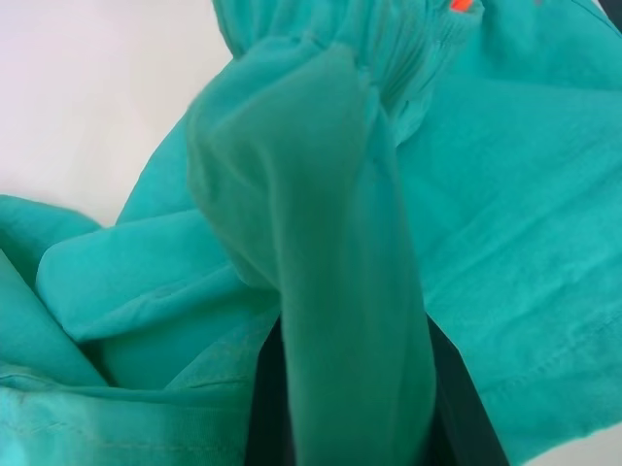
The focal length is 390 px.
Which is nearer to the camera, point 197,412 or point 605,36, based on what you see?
point 197,412

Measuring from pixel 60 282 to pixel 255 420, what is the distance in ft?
0.32

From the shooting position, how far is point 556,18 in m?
0.15

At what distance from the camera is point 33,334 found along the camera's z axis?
0.367 ft

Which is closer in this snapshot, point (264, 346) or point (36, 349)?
point (264, 346)

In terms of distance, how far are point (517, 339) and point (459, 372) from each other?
0.127 feet

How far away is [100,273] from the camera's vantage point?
11.9 cm

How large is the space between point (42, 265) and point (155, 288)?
0.160 ft

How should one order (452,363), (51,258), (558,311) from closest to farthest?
(452,363), (558,311), (51,258)

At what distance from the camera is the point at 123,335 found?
116 mm

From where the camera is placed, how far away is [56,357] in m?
0.11

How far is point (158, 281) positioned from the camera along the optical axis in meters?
0.11

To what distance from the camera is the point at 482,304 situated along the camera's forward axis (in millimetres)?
95

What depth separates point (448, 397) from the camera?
63mm

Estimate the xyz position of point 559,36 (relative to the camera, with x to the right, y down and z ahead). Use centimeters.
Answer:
(9.5, -7.6, 14.5)

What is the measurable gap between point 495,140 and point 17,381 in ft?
0.47

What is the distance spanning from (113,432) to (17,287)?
7.0 centimetres

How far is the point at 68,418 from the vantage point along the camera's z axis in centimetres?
8.7

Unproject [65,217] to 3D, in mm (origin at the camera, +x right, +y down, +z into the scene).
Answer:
(-119, -8, 184)

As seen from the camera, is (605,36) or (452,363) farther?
(605,36)

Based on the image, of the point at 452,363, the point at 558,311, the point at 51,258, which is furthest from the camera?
the point at 51,258

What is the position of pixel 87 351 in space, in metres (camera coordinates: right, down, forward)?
(-0.069, 0.037, 0.117)

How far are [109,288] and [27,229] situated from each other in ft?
0.25
